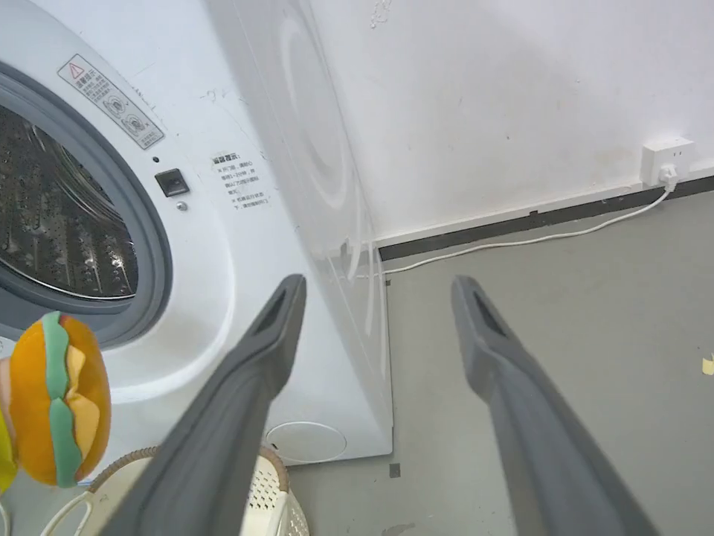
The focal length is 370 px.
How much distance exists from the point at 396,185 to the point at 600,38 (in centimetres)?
49.5

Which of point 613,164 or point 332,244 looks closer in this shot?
point 332,244

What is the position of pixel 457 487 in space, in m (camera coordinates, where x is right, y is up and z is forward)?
(0.141, -0.308, 0.504)

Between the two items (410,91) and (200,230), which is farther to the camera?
(410,91)

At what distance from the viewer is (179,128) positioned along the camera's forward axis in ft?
0.905

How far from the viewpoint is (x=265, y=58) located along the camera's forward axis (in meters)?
0.327

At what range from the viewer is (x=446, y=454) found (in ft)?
1.789

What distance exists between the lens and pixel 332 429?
0.500 meters

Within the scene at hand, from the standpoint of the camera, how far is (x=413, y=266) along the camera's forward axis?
93.9cm

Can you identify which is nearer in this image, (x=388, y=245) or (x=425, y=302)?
(x=425, y=302)

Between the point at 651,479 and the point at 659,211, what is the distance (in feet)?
2.145

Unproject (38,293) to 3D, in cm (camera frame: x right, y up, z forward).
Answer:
(-43.8, -3.5, 50.0)

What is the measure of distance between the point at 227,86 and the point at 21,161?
0.470m

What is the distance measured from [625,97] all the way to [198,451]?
97.5 cm

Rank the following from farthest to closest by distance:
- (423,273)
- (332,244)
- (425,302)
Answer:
(423,273) > (425,302) > (332,244)

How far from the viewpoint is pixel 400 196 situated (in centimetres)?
87.5

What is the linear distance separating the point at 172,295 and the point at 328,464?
14.58 inches

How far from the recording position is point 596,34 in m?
0.671

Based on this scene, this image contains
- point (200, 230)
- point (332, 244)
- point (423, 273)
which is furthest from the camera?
point (423, 273)

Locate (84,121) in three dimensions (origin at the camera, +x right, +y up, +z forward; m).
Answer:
(-0.226, 0.121, 0.300)

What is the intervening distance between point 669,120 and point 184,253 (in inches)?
38.75

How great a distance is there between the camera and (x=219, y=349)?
413 mm

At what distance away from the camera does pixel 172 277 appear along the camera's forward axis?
386 millimetres
